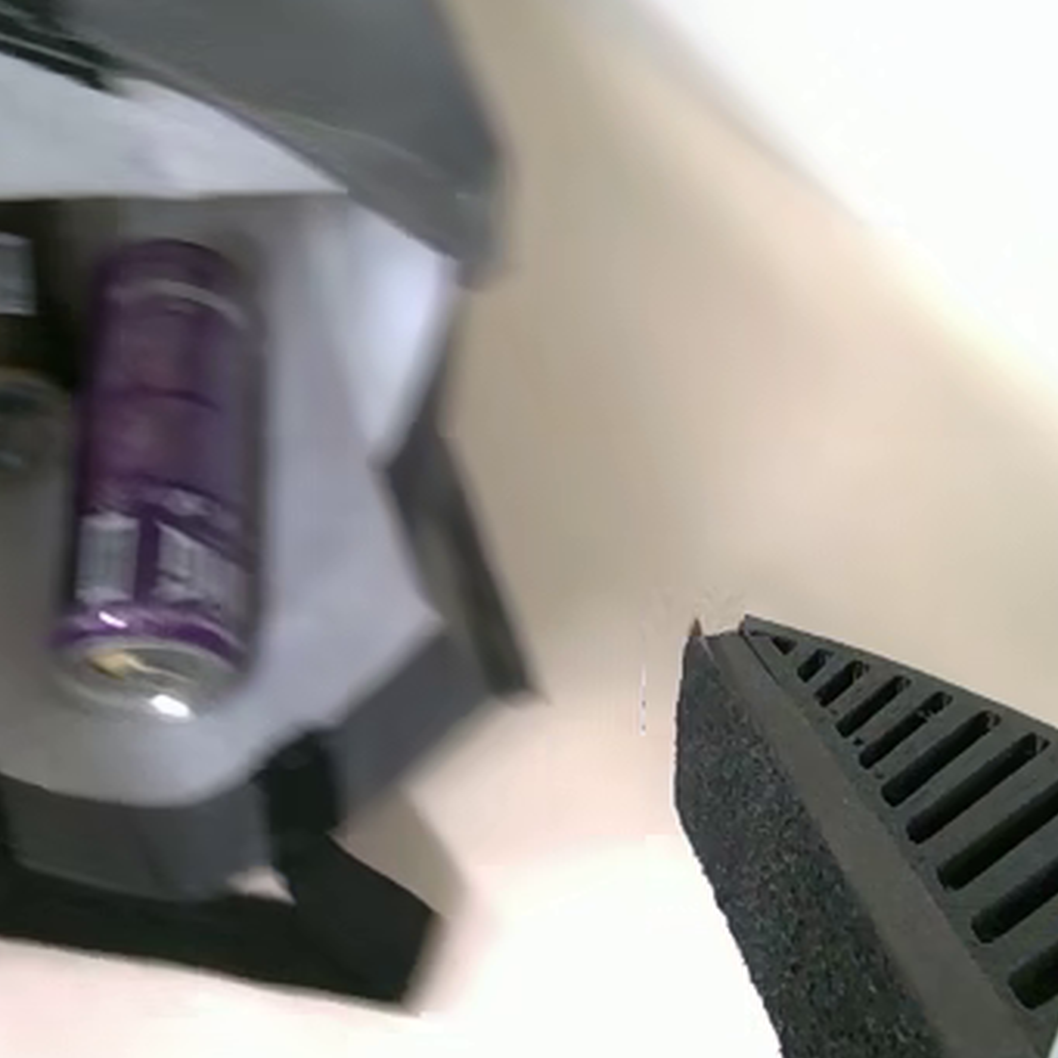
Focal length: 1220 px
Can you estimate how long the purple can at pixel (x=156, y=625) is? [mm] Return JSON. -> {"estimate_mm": 154}
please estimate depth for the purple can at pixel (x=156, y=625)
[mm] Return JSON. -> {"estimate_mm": 347}
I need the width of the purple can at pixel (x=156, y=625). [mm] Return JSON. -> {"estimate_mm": 56}
